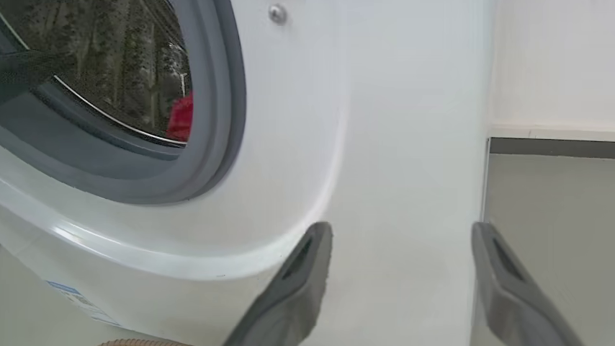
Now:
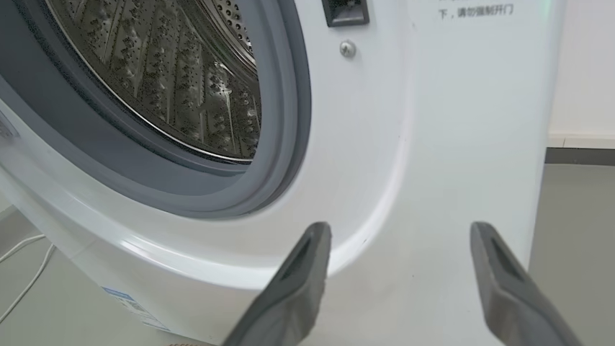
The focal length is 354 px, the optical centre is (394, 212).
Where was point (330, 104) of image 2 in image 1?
[265, 76]
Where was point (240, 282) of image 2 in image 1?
[187, 273]
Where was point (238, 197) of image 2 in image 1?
[177, 180]
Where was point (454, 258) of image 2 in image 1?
[401, 243]
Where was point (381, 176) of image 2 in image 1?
[322, 156]
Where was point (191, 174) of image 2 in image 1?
[132, 157]
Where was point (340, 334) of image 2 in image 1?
hidden
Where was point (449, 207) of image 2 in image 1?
[392, 189]
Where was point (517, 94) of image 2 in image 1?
[453, 64]
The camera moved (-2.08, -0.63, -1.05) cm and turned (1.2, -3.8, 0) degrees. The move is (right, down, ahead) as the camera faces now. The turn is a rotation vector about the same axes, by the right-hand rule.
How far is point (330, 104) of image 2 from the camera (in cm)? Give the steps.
In image 1: (265, 76)
Lens distortion: small
With the camera's turn undone = (265, 76) rotated by (-1.2, 3.8, 0) degrees = (292, 87)
Parallax in x = 292 - 330 = -38 px
Pixels from centre = 292 - 394 = -102 px
Depth = (focal length * move right - pixels from centre * move ahead) / parallax = (354 * (-2.08) - (-102) * (-1.05)) / (-38) = (-736.32 - 107.1) / (-38) = -843.42 / (-38) = 22.2 cm
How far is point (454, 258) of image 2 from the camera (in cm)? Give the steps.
In image 1: (401, 243)
Lens distortion: small
With the camera's turn undone = (401, 243) rotated by (-1.2, 3.8, 0) degrees = (425, 251)
Parallax in x = 425 - 454 = -29 px
Pixels from centre = 425 - 394 = 31 px
Depth = (focal length * move right - pixels from centre * move ahead) / parallax = (354 * (-2.08) - 31 * (-1.05)) / (-29) = (-736.32 - (-32.55)) / (-29) = -703.77 / (-29) = 24.3 cm
